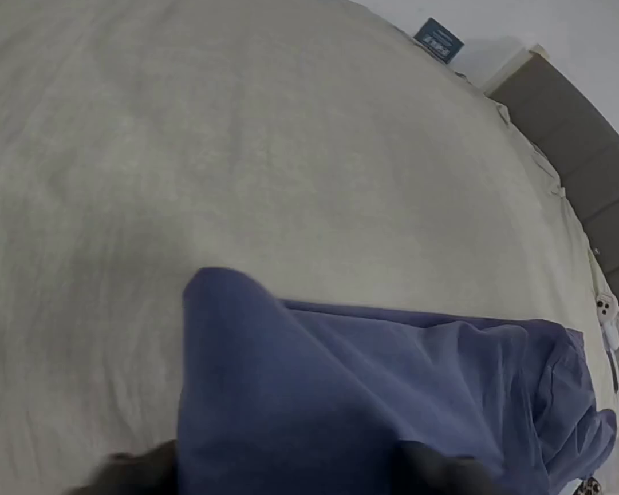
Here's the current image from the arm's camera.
**How far into the scene is point (79, 78), counting from the camera?**
Roughly 145 mm

**In this picture, how far from the camera is point (525, 304)?**
Roughly 301 mm

**How far is point (416, 88) from me, looking through this camera?**
Roughly 461 mm

**distance camera point (163, 266)**
Roughly 122 mm

**Distance from camera to point (460, 308) minus distance to point (366, 271): what is it?**
Roughly 38 mm

**In this picture, how far from the camera is point (527, 67)?**
Roughly 912 mm

**Tell me how far it is between point (460, 308) and point (79, 78).**
Roughly 297 mm

